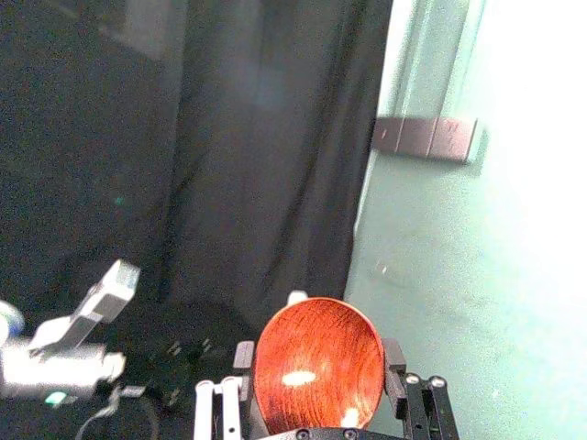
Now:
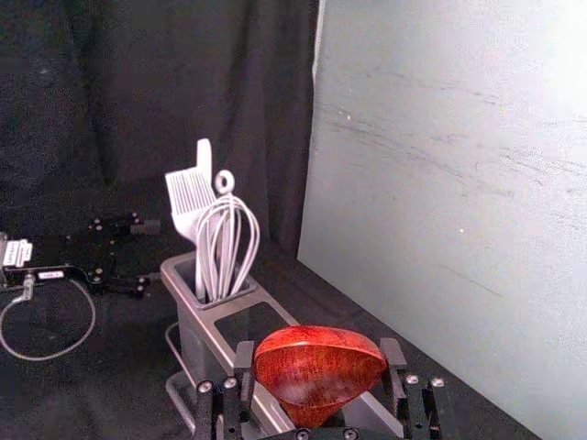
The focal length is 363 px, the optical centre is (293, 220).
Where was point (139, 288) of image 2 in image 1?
hidden
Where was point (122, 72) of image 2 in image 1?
[198, 213]
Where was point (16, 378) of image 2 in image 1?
out of view
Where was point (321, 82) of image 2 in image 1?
[361, 238]
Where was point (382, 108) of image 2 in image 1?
[415, 265]
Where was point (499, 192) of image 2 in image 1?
[530, 359]
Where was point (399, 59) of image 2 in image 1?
[431, 227]
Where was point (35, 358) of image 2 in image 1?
out of view
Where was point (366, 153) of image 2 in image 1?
[398, 303]
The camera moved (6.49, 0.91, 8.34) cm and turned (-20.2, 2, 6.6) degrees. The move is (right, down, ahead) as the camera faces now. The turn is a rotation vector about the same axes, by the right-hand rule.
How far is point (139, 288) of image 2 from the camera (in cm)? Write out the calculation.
Same point in image 1: hidden, so can't triangulate
Depth by eye ~ 38.7 cm
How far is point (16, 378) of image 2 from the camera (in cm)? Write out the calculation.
Same point in image 1: out of view, so can't triangulate
Depth by eye ~ 38.3 cm
